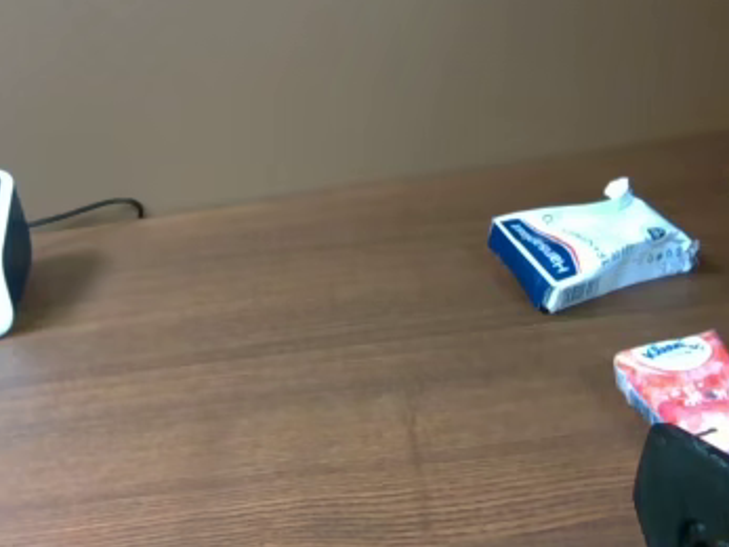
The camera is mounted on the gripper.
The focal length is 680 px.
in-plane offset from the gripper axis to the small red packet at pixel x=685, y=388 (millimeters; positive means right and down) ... +176, +140
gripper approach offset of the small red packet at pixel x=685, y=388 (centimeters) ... 18
